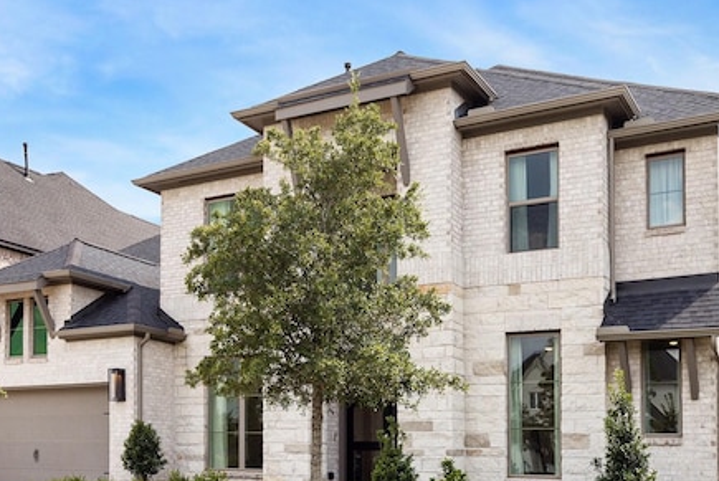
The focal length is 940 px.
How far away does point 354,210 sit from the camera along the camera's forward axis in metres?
10.8

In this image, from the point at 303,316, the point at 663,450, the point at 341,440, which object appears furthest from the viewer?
the point at 341,440

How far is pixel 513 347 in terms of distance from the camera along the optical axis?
15256 mm

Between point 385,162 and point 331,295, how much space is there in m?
1.74

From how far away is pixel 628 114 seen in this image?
1528 centimetres

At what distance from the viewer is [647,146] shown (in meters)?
15.2

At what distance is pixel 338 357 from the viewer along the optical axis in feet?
34.8

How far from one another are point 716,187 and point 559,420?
172 inches

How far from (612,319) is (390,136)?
489cm

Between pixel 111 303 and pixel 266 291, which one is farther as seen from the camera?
pixel 111 303

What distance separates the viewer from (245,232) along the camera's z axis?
10.5 metres

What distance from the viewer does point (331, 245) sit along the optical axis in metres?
10.7

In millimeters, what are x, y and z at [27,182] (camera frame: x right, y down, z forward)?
(-10735, -1864, 30582)

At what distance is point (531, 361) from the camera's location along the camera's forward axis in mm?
15081

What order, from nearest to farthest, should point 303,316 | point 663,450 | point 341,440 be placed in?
point 303,316
point 663,450
point 341,440

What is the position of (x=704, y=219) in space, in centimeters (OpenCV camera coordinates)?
(542, -34, 1463)

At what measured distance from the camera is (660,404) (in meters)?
14.2

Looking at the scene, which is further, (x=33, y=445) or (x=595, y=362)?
(x=33, y=445)

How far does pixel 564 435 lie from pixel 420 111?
231 inches

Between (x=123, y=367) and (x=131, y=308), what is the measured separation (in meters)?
1.22

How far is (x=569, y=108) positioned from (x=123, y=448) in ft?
33.1

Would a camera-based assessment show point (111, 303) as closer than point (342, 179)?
No

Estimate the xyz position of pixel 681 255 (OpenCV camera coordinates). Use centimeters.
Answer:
(511, 24, 1476)
